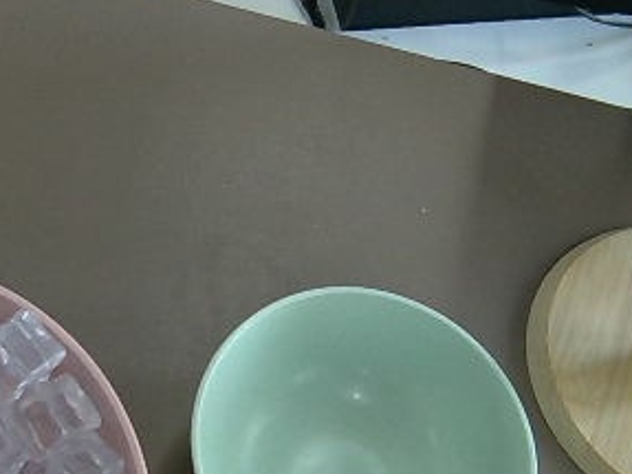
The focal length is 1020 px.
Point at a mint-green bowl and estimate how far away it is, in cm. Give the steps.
Pixel: (362, 442)
Opposite edges: (192, 456), (534, 456)
Span in the image = 534 - 192 = 342 px
Physical span ~ 13.4 cm
Distance from the camera = focal length * physical span / span in the image = 1020 * 13.4 / 342 = 40.0 cm
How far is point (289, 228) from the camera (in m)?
0.49
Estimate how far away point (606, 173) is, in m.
0.53
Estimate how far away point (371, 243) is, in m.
0.49
